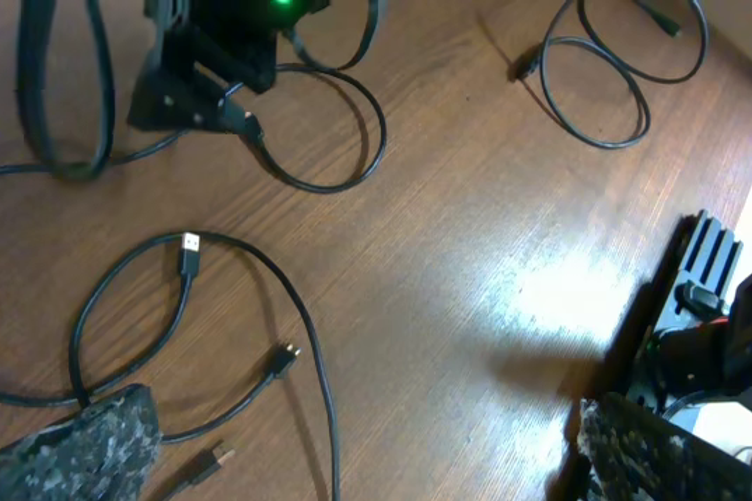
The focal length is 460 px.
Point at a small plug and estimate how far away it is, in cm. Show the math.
Position in the image: (284, 357)
Edges: (271, 375), (292, 344)
Apparent size = √((292 − 271)² + (375 − 344)²) = 37 px
True size ≈ 2.7 cm
Depth = focal length × true size ÷ apparent size = 460 × 2.7 ÷ 37 = 33.6 cm
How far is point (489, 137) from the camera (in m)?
0.473
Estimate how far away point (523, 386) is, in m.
0.390
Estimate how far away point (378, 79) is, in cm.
45.7
